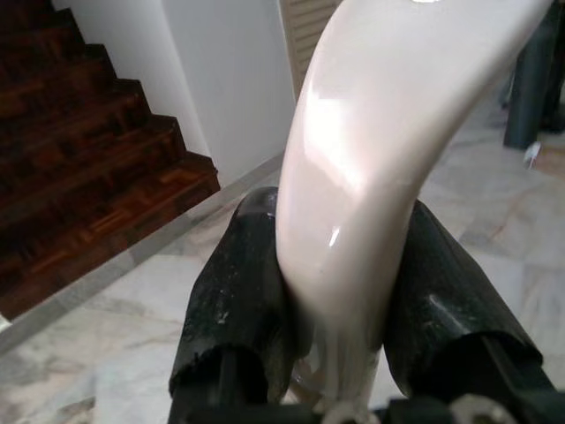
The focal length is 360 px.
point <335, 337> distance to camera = 0.065 m
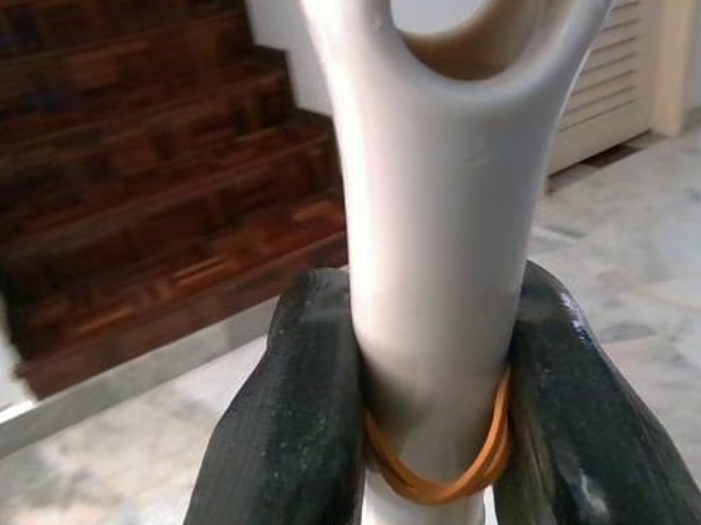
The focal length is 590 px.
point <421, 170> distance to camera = 0.057 m
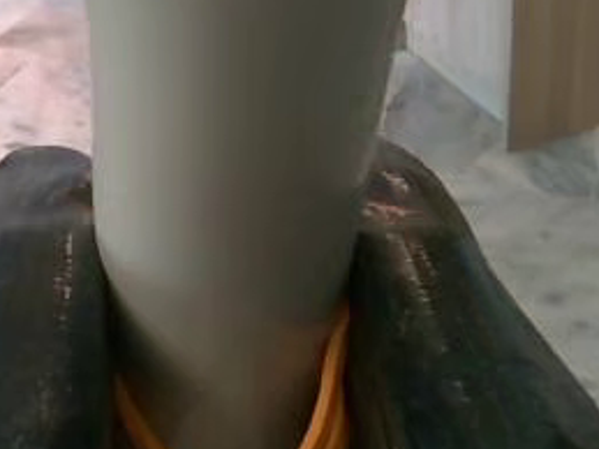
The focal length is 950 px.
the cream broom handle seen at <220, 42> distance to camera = 0.058 m
